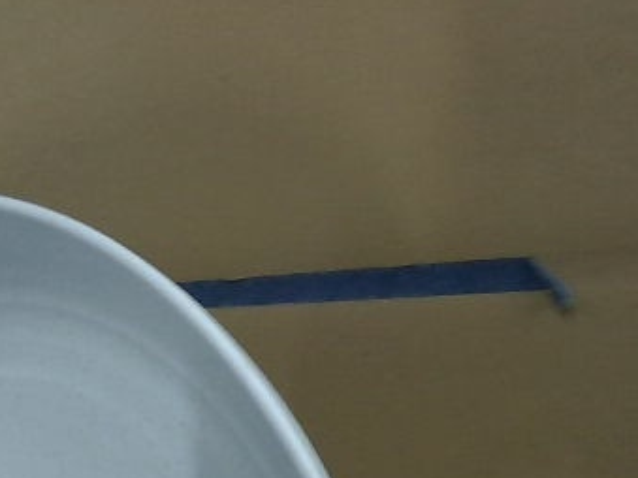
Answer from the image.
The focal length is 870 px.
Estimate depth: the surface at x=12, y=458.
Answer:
The depth is 193 mm.
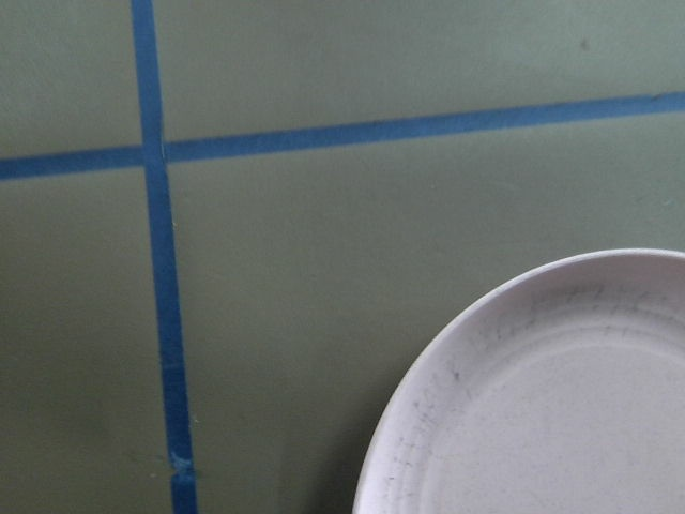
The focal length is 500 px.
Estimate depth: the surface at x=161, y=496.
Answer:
The depth is 203 mm.
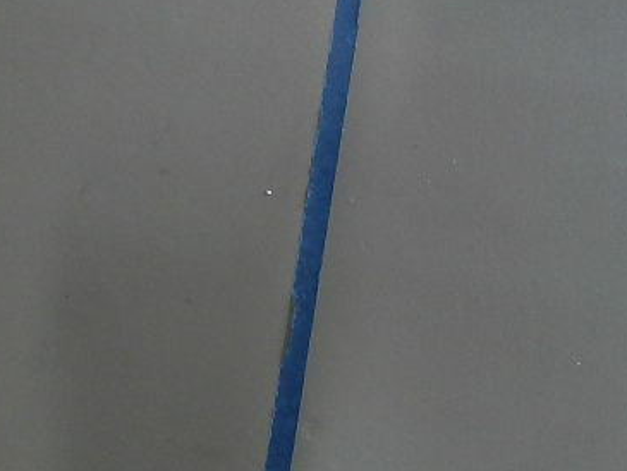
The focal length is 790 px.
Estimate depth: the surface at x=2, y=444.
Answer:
The depth is 327 mm.
